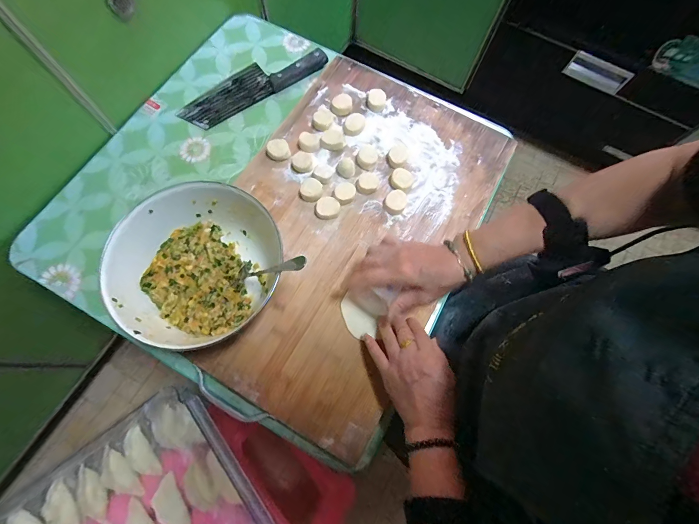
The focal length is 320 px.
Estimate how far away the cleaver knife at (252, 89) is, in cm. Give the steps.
Opposite edges: (185, 120), (320, 49)
True span parallel to the image plane ≈ 27.1 cm
Span in the image = √((320 - 185)² + (120 - 49)²) = 153 px
Depth = focal length × true span / span in the image = 320 × 27.1 / 153 = 56.7 cm
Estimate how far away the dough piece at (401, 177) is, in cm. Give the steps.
Opposite edges: (389, 179), (414, 179)
True span parallel to the image plane ≈ 4.0 cm
Span in the image = 414 - 389 = 25 px
Depth = focal length × true span / span in the image = 320 × 4.0 / 25 = 51.2 cm
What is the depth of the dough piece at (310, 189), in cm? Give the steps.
Opposite edges: (310, 177), (310, 202)
True span parallel to the image plane ≈ 3.8 cm
Span in the image = 202 - 177 = 25 px
Depth = focal length × true span / span in the image = 320 × 3.8 / 25 = 48.6 cm
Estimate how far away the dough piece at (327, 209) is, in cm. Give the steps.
Opposite edges: (314, 208), (340, 208)
True span parallel to the image plane ≈ 3.9 cm
Span in the image = 340 - 314 = 26 px
Depth = focal length × true span / span in the image = 320 × 3.9 / 26 = 48.0 cm
